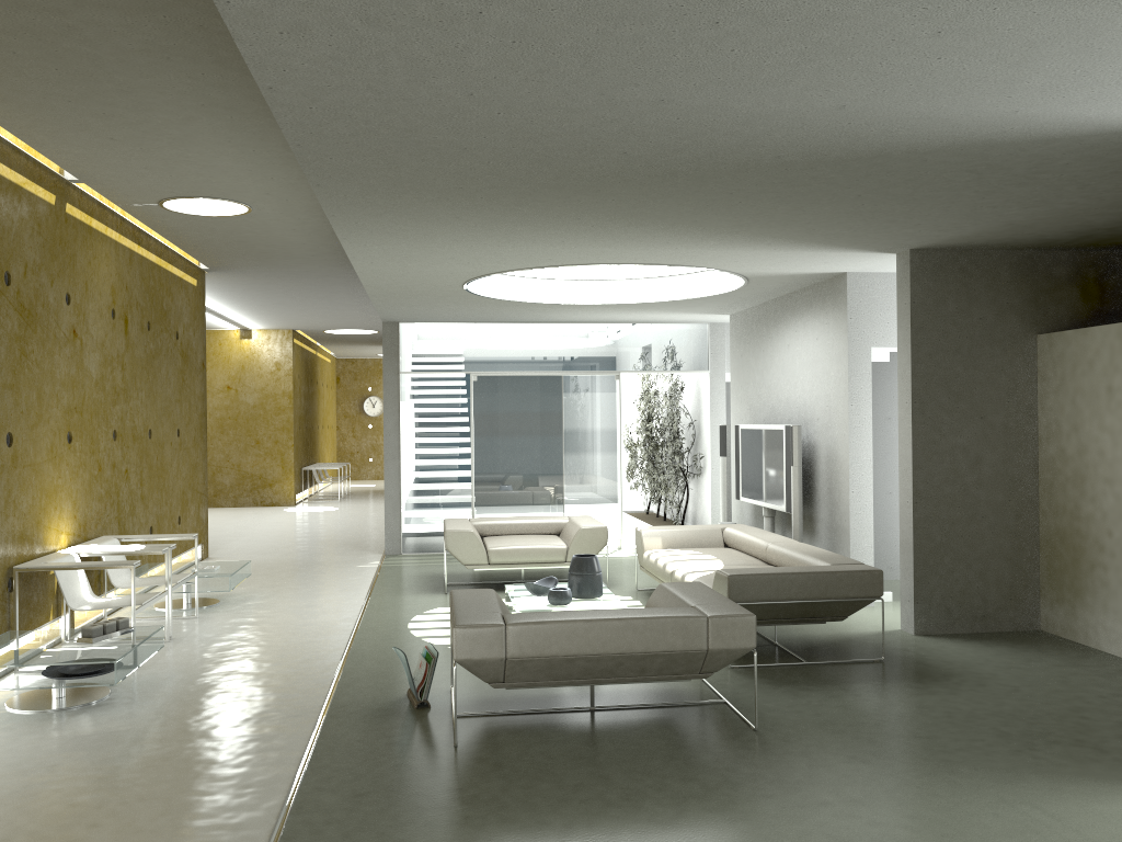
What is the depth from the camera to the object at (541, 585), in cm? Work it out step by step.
Opposite edges: (526, 589), (558, 580)
Real size across the line of sight: about 24.6 cm
Size in the image = sqrt((558 - 526)^2 + (589 - 580)^2) = 33 px
Focal length: about 970 px
Depth = focal length * real size / size in the image = 970 * 24.6 / 33 = 723.1 cm
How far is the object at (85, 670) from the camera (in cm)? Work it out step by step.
Opposite edges: (61, 671), (112, 669)
Real size across the line of sight: about 27.9 cm
Size in the image = sqrt((112 - 61)^2 + (671 - 669)^2) = 51 px
Depth = focal length * real size / size in the image = 970 * 27.9 / 51 = 530.6 cm
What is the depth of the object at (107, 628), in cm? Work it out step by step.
Opposite edges: (77, 639), (130, 625)
Real size across the line of sight: about 32.2 cm
Size in the image = sqrt((130 - 77)^2 + (639 - 625)^2) = 55 px
Depth = focal length * real size / size in the image = 970 * 32.2 / 55 = 567.9 cm
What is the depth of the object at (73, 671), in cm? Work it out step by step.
Opposite edges: (41, 673), (114, 668)
Real size across the line of sight: about 40.2 cm
Size in the image = sqrt((114 - 41)^2 + (673 - 668)^2) = 73 px
Depth = focal length * real size / size in the image = 970 * 40.2 / 73 = 534.2 cm
